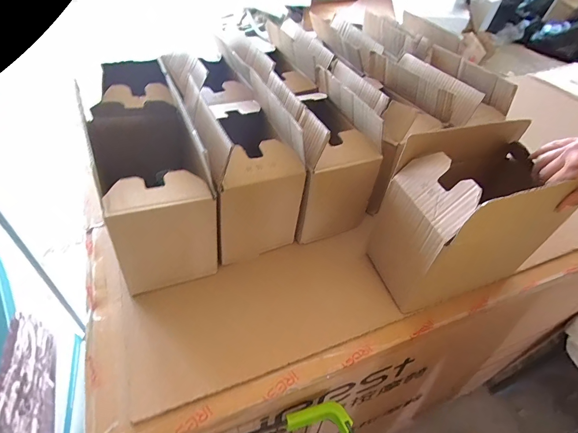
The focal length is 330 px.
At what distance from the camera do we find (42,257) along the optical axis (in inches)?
56.59

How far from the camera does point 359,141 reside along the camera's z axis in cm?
52.4

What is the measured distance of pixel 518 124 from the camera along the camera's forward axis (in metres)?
0.491

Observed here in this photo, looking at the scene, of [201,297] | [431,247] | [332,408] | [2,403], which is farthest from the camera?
[2,403]

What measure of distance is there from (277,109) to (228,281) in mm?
290

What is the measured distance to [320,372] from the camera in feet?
1.421

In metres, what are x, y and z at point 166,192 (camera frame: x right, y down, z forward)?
(-0.154, -0.031, 0.415)

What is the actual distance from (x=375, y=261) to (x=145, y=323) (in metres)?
0.380

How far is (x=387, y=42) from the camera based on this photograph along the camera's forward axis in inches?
33.48

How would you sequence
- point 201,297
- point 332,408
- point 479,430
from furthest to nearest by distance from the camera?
1. point 479,430
2. point 201,297
3. point 332,408

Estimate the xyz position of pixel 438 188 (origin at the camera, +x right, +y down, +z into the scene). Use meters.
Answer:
(0.186, -0.036, 0.414)

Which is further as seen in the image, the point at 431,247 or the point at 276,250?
the point at 276,250

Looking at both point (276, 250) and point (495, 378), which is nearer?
point (276, 250)

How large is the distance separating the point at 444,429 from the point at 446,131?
3.610 feet

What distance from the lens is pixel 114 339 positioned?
43.9 centimetres

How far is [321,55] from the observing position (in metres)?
0.687

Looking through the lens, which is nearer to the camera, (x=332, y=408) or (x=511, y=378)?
(x=332, y=408)

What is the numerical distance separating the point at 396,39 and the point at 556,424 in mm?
1323

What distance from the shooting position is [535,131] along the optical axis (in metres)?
1.109

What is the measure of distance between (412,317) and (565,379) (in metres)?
1.003

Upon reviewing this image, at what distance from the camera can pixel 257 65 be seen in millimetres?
640

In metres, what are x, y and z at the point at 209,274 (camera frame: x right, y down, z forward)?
(-0.125, 0.092, 0.522)

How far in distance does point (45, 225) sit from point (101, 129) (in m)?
1.186
